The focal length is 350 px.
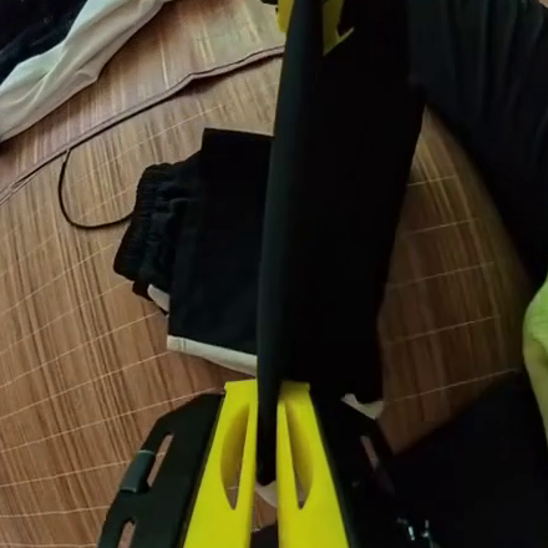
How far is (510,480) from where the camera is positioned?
292 millimetres

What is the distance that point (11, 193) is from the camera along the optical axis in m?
0.581

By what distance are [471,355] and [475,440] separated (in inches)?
4.21

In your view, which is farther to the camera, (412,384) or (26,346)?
(26,346)

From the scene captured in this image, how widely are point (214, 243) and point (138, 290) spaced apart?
0.123m

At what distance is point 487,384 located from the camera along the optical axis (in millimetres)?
389

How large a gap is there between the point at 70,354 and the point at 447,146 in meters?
0.628

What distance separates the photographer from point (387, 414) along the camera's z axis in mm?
403

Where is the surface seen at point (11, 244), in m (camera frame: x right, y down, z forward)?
(-0.481, -0.090, 0.564)

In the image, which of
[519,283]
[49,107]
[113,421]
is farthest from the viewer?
[49,107]

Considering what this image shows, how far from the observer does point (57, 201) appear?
0.548 metres

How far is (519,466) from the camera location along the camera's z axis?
0.296m

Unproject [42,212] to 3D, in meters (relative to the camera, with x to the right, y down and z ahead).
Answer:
(-0.396, -0.135, 0.553)

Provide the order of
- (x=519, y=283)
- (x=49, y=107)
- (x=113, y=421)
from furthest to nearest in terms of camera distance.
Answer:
(x=49, y=107), (x=113, y=421), (x=519, y=283)

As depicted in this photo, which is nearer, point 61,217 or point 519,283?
point 519,283

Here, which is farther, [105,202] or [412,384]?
[105,202]

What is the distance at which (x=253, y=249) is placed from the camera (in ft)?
1.367

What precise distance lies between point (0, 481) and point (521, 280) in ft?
3.276

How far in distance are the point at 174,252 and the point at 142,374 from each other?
0.188 m

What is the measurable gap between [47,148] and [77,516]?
676mm

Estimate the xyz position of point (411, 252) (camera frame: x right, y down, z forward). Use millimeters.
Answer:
(168, -34, 426)

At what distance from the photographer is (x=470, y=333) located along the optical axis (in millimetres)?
401

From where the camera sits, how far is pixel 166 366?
0.464 m
